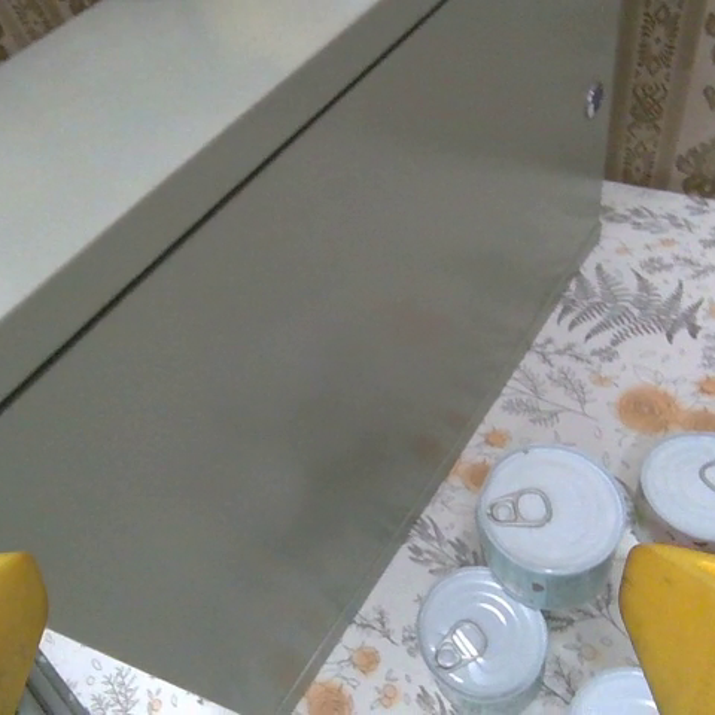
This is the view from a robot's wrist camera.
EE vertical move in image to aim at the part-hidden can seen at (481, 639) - down
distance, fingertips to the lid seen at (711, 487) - 13.9 in
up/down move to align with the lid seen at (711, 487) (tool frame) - down by 5.9 in
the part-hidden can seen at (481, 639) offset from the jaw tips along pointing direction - 6.5 in
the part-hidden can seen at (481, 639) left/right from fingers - right by 3.6 in
